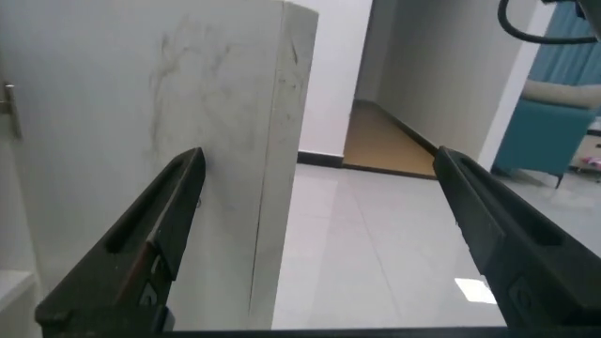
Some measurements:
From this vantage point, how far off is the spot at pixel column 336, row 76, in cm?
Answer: From the lens, the spot at pixel column 336, row 76 is about 141.8 cm away.
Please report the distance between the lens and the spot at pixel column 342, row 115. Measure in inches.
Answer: The spot at pixel column 342, row 115 appears at a camera distance of 58.8 in.
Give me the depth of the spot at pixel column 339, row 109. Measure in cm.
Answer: The spot at pixel column 339, row 109 sits 148.2 cm from the camera.
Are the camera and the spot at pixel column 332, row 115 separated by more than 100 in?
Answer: No.
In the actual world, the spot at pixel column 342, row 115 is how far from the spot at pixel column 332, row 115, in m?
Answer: The distance of the spot at pixel column 342, row 115 from the spot at pixel column 332, row 115 is about 0.046 m.
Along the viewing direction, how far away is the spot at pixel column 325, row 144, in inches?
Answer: In this image, the depth of the spot at pixel column 325, row 144 is roughly 60.5 in.
